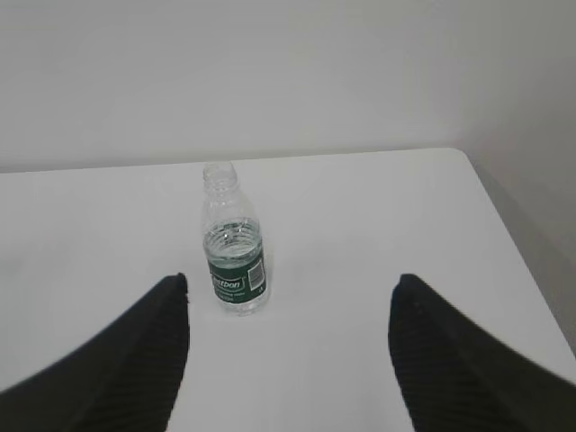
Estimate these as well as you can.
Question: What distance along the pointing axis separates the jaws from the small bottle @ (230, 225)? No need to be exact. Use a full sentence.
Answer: Moving straight along its axis, the tool tip reaches the level of the small bottle @ (230, 225) after 11 in.

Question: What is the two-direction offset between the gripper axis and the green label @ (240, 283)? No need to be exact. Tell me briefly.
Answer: It's 2 in left and 7 in down.

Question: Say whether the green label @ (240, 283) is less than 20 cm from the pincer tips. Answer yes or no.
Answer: No.

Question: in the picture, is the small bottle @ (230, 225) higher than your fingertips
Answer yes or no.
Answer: Yes.

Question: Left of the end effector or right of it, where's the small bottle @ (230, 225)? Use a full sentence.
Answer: To center on the small bottle @ (230, 225), the arm must translate left.

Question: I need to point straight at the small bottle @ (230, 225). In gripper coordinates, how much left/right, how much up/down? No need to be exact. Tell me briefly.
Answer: Move the gripper 2 in left and 5 in down.

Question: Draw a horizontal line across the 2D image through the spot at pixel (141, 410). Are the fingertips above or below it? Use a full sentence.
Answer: In the 2D image, the fingertips are above the spot at pixel (141, 410).

